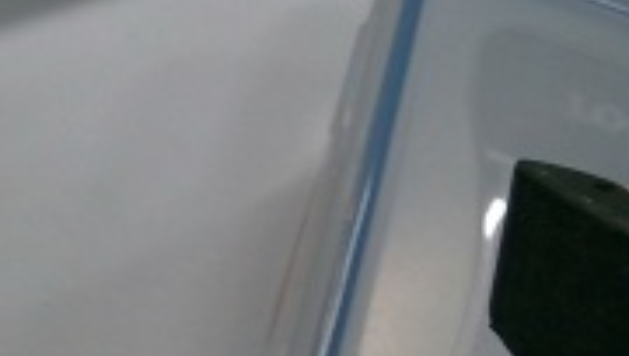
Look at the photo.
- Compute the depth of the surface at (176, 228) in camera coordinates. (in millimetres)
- 208 millimetres.
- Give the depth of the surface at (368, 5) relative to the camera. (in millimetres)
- 287 millimetres.
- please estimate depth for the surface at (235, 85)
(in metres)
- 0.246 metres.
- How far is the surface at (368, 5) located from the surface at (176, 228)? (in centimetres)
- 12.4 centimetres.
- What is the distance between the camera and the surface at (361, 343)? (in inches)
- 8.0 inches.
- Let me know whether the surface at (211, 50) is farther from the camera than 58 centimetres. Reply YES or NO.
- NO.
